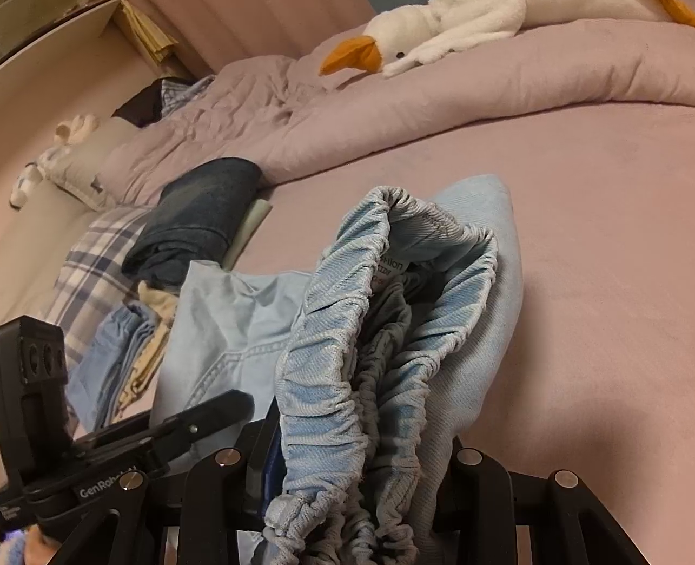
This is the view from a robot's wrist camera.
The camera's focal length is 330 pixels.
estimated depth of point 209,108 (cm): 92.4
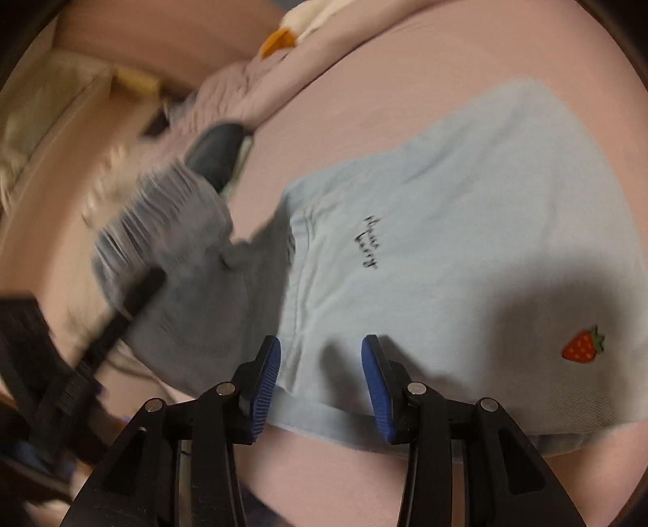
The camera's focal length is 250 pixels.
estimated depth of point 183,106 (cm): 101.2
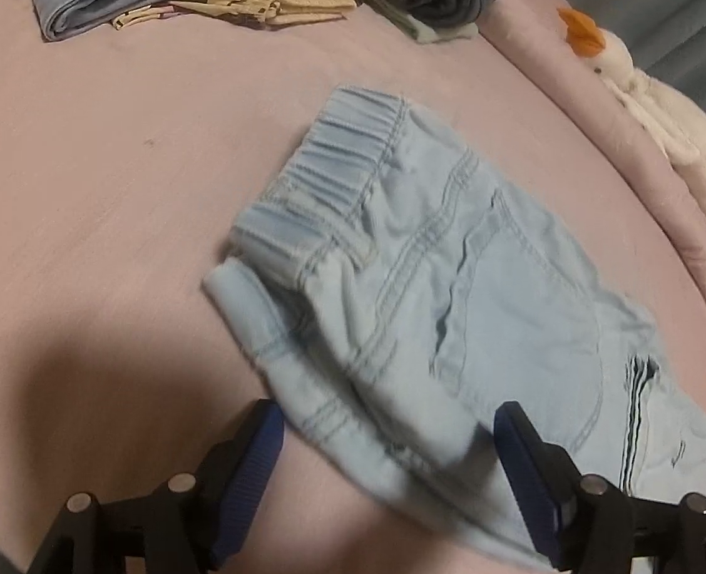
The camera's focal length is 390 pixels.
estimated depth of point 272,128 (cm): 16.9
